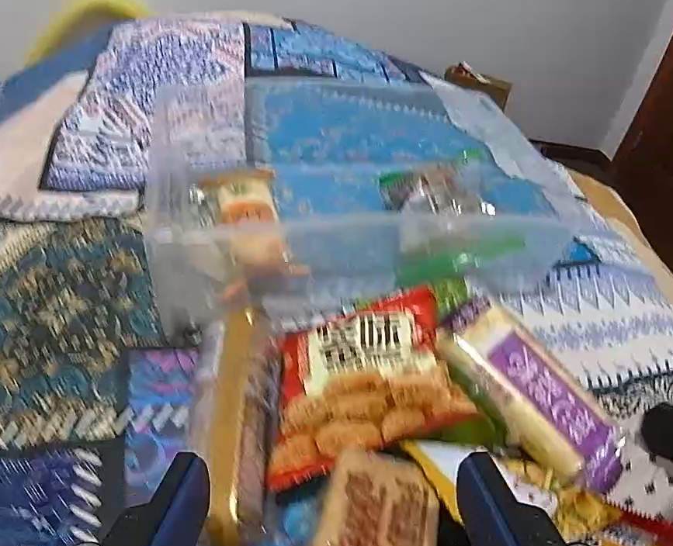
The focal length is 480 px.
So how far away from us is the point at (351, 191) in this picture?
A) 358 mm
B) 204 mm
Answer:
A) 358 mm
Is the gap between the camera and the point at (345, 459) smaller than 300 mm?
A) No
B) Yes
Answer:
B) Yes
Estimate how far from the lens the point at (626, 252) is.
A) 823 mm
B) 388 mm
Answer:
B) 388 mm
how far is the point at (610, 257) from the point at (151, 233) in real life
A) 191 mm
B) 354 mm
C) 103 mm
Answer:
B) 354 mm
